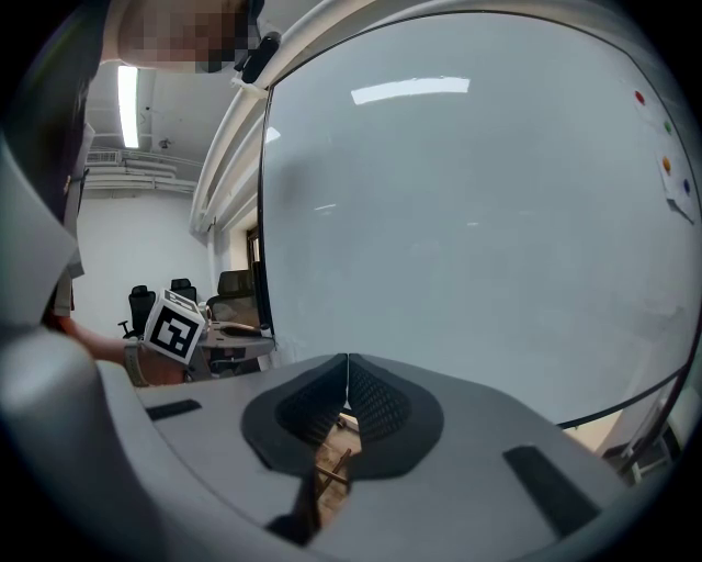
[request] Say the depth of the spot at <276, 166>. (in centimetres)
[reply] 30.8 centimeters
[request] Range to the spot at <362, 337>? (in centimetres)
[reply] 25.2 centimeters
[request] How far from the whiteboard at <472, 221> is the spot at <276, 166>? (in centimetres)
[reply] 38.3 centimeters
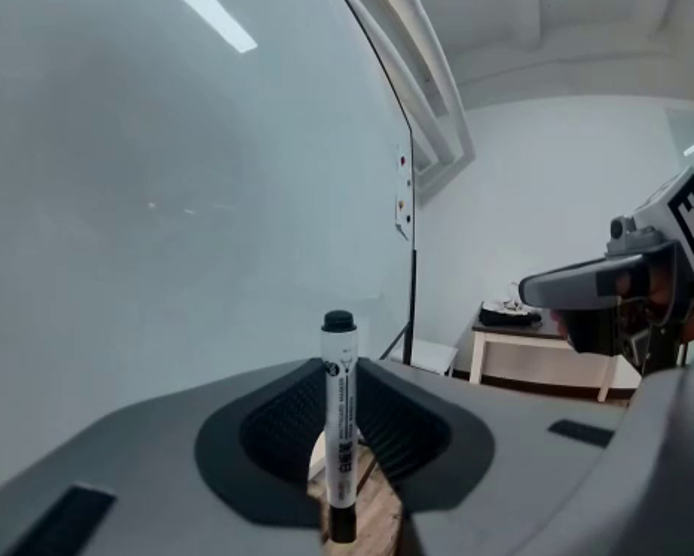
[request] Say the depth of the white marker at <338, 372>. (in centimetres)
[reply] 10.5 centimeters
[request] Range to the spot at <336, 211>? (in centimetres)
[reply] 34.6 centimeters
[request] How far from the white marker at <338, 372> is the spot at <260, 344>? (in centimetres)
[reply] 14.7 centimeters
